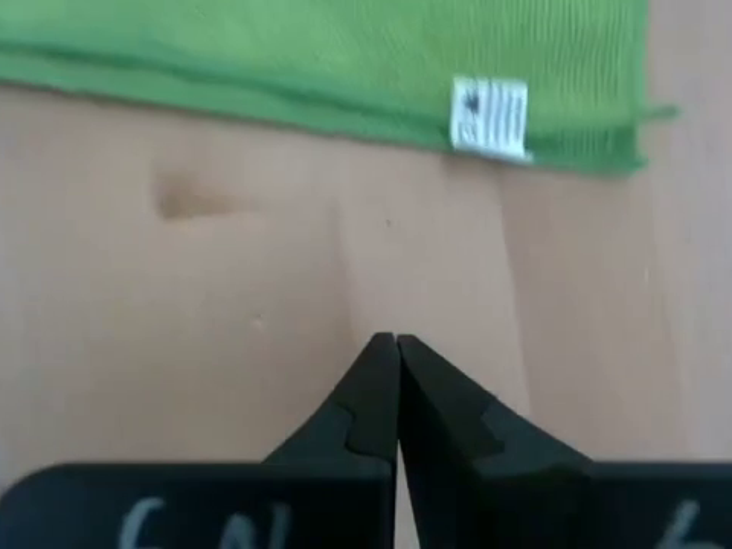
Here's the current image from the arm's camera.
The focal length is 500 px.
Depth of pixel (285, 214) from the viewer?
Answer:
12.9 cm
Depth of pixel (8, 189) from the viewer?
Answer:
12.1 cm
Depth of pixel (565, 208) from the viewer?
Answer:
13.9 cm
